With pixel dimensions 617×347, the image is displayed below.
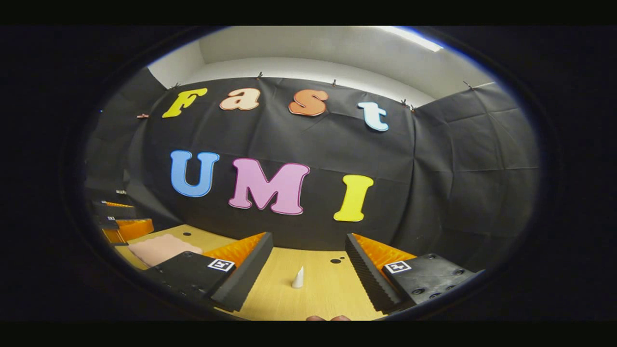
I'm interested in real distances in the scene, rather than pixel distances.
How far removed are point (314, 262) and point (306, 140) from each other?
28.47 inches

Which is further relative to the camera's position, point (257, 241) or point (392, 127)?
point (392, 127)

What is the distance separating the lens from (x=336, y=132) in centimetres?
70.7

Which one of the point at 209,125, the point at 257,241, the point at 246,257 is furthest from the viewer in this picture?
the point at 209,125

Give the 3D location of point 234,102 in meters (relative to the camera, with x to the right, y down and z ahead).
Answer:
(-0.444, -0.561, 0.633)

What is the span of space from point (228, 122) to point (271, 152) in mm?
349

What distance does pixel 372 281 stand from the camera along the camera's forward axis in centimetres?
6.4

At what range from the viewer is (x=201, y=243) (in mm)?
638

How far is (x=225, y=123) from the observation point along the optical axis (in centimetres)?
64.4

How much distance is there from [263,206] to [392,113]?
40.85 inches

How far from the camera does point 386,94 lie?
755 millimetres

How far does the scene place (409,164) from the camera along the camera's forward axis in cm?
75.2

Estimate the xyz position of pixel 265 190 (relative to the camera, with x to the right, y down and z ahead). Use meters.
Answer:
(-0.211, 0.028, 0.699)

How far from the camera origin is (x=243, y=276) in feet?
0.212

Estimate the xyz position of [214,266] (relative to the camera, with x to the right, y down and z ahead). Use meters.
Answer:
(-0.059, 0.058, 0.060)

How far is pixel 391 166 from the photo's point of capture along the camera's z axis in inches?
29.29

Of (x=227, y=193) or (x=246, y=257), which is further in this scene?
(x=227, y=193)

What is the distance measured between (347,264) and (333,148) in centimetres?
71.1

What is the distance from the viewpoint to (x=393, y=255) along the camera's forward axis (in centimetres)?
8.6

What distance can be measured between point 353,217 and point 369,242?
676 mm

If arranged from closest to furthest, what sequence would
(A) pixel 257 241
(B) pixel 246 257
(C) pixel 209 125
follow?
(B) pixel 246 257 → (A) pixel 257 241 → (C) pixel 209 125

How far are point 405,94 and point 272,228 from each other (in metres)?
1.575

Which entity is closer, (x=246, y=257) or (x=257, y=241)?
(x=246, y=257)
